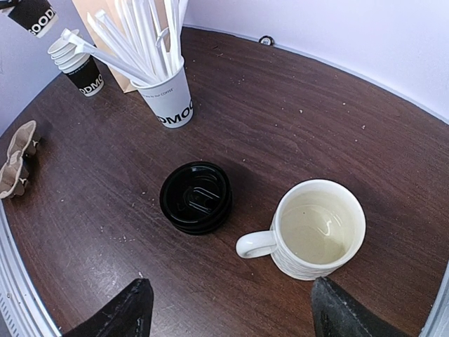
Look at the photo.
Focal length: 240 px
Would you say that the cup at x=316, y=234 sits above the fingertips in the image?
Yes.
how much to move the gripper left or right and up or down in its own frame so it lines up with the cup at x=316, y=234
The in-plane displacement from the gripper axis to the cup at x=316, y=234 amounts to 4.2 in to the right and 4.0 in down.
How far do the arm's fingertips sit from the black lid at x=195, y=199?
It's 8.1 in.
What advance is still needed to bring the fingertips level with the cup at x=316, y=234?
Estimated 6.2 in.
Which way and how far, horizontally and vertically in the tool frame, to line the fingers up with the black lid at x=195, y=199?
Move 1.7 in to the left and 2.7 in down.
